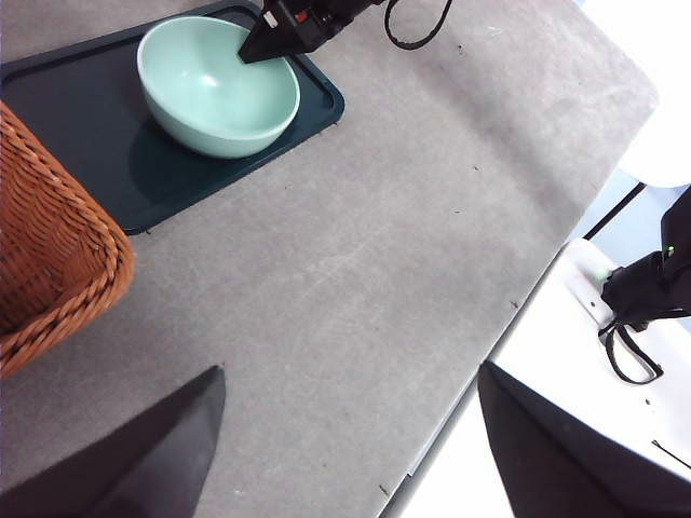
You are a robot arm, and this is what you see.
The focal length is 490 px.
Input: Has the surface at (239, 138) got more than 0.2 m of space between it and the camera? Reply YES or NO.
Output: YES
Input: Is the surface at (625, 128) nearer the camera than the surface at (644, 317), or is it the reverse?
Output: the surface at (644, 317)
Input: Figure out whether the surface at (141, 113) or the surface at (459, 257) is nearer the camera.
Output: the surface at (141, 113)
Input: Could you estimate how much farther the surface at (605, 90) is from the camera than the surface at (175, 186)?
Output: roughly 0.369 m
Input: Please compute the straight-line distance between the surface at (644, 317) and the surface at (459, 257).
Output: roughly 0.197 m
